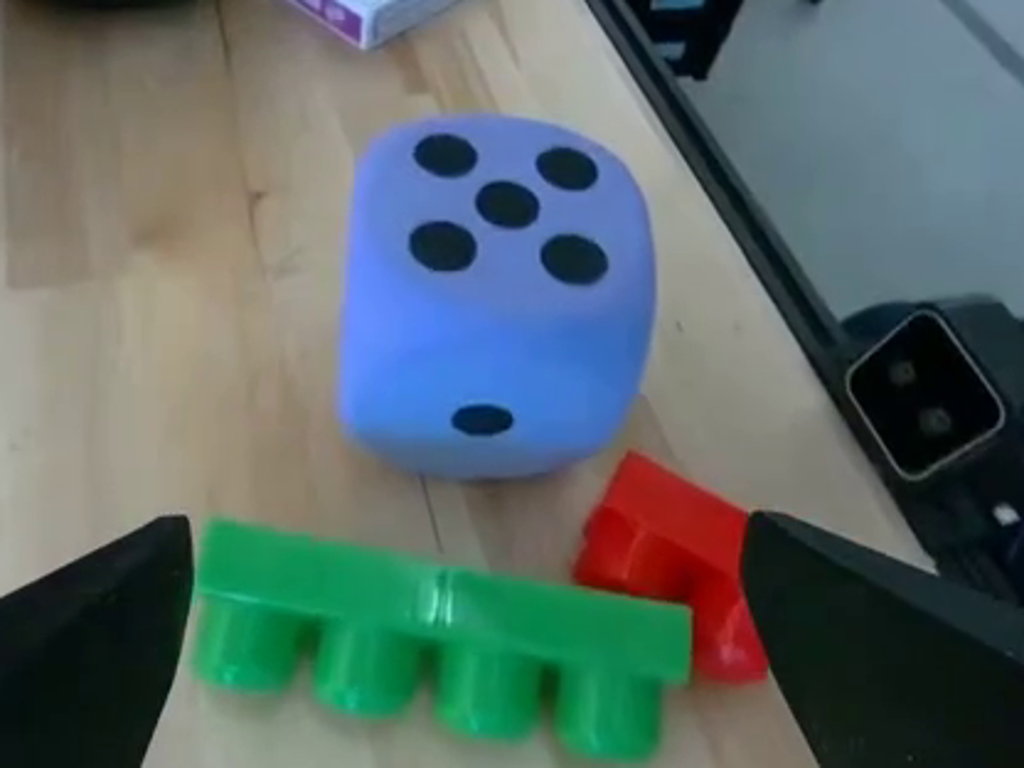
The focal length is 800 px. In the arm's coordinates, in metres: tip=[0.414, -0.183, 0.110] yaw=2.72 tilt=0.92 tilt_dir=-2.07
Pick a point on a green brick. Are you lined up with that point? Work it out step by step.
Green brick: at (444, 633)
Going straight down, the gripper lands at: (399, 714)
Gap right in the picture ≈ 0.009 m
Gap up in the picture ≈ 0.016 m
Picture right, in the arm's axes = (cos(yaw), sin(yaw)) = (cos(2.72), sin(2.72)) = (-0.912, 0.409)
Picture up, in the arm's axes = (-sin(yaw), cos(yaw)) = (-0.409, -0.912)
Move = gap right * picture right + gap up * picture up = 0.009 * (-0.912, 0.409) + 0.016 * (-0.409, -0.912) = (-0.015, -0.011) m
Target = tip + move = (0.414, -0.183) + (-0.015, -0.011) = (0.399, -0.194) m
Length of the move = sqrt((-0.015)^2 + (-0.011)^2) = 0.019 m
Lined up (within 0.02 m)? 0.019 < 0.02, so yes
